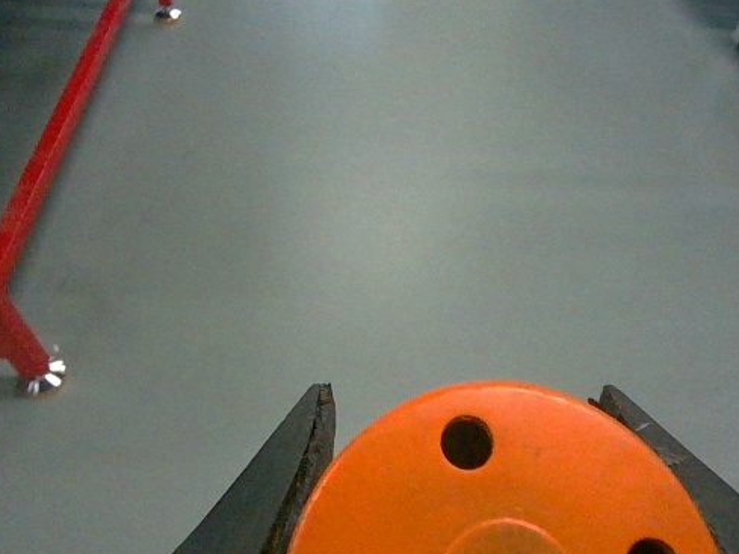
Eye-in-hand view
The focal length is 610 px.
**Question:** Estimate depth: the orange cap at 505,509.
A) 17.4cm
B) 10.5cm
C) 6.3cm
**Answer:** C)

**Question:** As seen in the photo, which lies farther from the camera: the spot at 67,165 or the spot at 40,399?
A) the spot at 40,399
B) the spot at 67,165
**Answer:** B)

**Question:** Estimate how far the orange cap at 505,509 lies from the spot at 40,399 in the physical scene.
A) 248.3cm
B) 121.8cm
C) 59.7cm
D) 506.5cm
**Answer:** B)

**Question:** I want the depth gap: how far behind the spot at 219,524 is the spot at 82,126?
A) 77.0cm
B) 156.0cm
**Answer:** B)

**Question:** Please estimate how far the spot at 82,126 lies from the spot at 597,480.
A) 103.1cm
B) 180.0cm
**Answer:** B)

